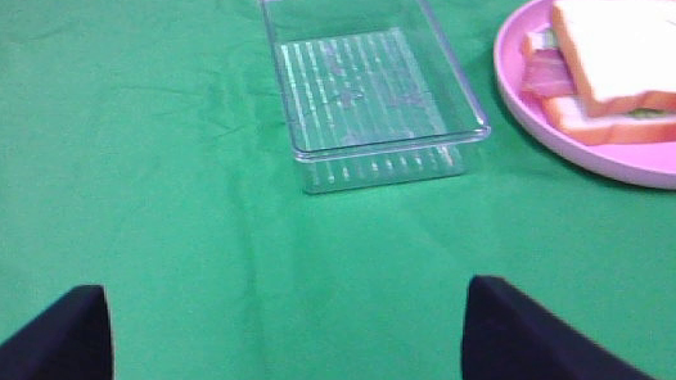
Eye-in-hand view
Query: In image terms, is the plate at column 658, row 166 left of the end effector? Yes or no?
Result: no
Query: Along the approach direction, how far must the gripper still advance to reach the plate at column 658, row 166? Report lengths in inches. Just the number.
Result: 12.4
